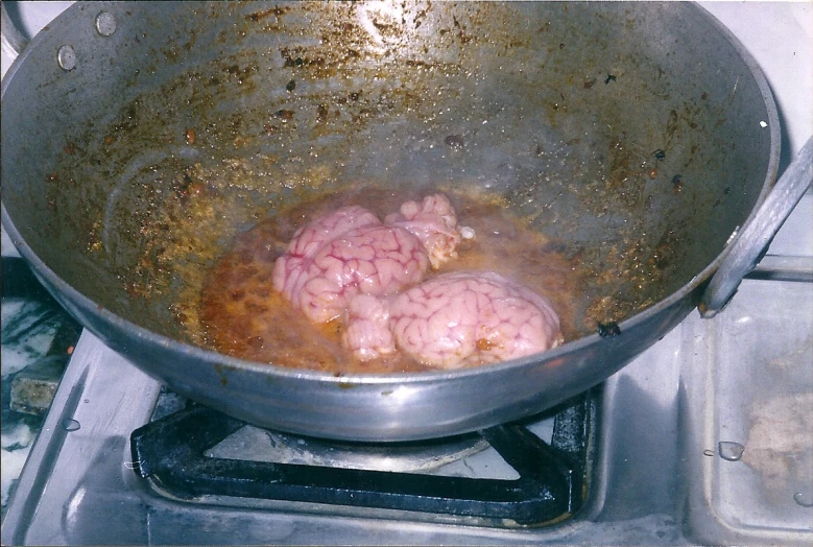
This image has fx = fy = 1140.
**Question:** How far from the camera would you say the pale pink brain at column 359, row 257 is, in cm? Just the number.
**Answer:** 52.6

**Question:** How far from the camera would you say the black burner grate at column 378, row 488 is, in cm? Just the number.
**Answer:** 45.5

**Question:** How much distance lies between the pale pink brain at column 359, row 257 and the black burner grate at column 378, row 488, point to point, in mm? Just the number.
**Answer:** 117

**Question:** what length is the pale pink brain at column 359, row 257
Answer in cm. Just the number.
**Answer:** 9.0

